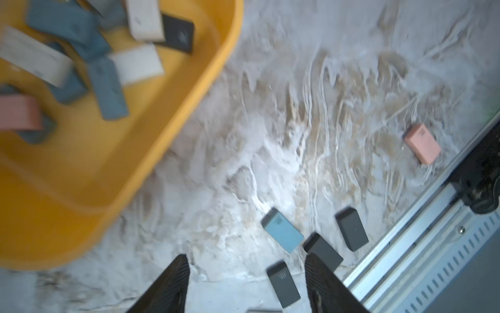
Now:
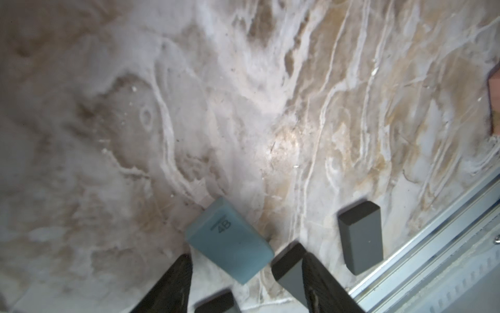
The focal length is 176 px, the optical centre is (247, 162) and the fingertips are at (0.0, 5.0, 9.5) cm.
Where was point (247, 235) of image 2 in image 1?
[289, 228]
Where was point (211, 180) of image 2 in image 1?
[271, 202]
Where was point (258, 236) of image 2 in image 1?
[295, 229]
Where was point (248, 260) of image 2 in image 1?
[291, 241]
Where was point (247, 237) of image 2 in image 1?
[290, 229]
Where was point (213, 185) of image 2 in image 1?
[272, 204]
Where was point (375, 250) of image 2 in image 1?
[361, 235]
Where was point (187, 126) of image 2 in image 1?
[261, 181]
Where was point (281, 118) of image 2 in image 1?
[298, 172]
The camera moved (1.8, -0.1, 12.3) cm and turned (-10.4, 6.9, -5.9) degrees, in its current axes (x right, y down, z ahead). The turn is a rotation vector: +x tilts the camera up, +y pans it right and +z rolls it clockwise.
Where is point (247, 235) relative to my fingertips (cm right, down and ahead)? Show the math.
Match in image 1: (289, 228)
Lens distortion: small, but non-square pixels can throw off triangulation
Depth ≈ 9.0 cm
Right of the camera ≈ 0.0 cm
Down from the camera ≈ 3.5 cm
Offset = (right, down, depth) - fingertips = (0.0, 3.5, 9.0) - (0.0, 5.0, 9.5) = (0.0, -1.5, -0.5) cm
Would the fingertips close on that exact spot? maybe
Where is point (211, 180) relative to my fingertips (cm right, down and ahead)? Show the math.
Match in image 1: (271, 202)
Lens distortion: small
Corrected for the turn = (271, 202) rotated by (10.4, -6.9, 5.9) degrees = (247, 170)
Disparity in x = 247 - 211 = 36 px
Pixels from centre = 247 - 247 = 0 px
Depth = (focal length · move right - pixels from centre · move ahead) / disparity = (176 · 1.8 - 0 · 12.3) / 36 = (316.8 - 0) / 36 = 316.8 / 36 = 8.8 cm
Right of the camera = (x - centre x) · depth / focal length = (211 - 247) · 8.8 / 176 = -1.8 cm
Down from the camera = (y - centre y) · depth / focal length = (180 - 162) · 8.8 / 176 = 0.9 cm
Offset = (right, down, depth) - fingertips = (-1.8, 0.9, 8.8) - (0.0, 5.0, 9.5) = (-1.8, -4.1, -0.7) cm
Would the fingertips close on that exact spot? no
